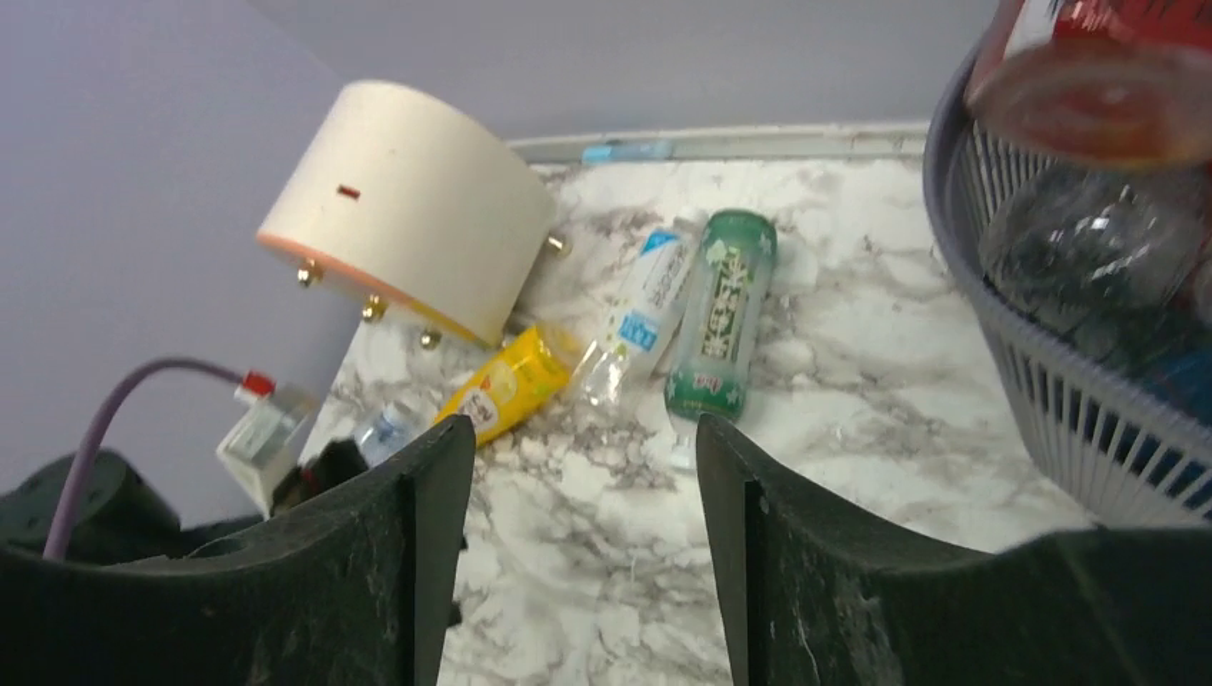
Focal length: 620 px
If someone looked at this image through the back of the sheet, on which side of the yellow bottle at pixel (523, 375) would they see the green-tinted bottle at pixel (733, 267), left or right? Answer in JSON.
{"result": "left"}

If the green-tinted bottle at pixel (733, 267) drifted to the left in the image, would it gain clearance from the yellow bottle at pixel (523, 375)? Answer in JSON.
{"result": "no"}

